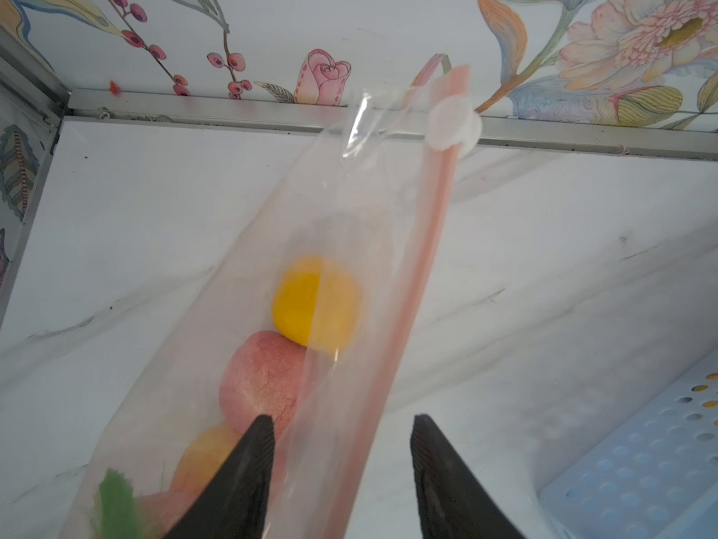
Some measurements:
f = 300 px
Tell me how far it is between point 306,54 and point 288,358. (Unit: cm)
=> 22.2 centimetres
Tell me how far it is between point 592,300 and point 142,274. (Unit: cm)
=> 36.1 centimetres
Tell me how far it is between point 247,254 and point 607,447. (Unit: cm)
=> 29.1 centimetres
Is point 288,358 nearer the camera than point 534,111 is?
=> yes
How far does the camera sit from point 247,254 in cm?
=> 24.3 centimetres
What's the distance to point 592,300 from the camera position in cm?
=> 25.3 centimetres
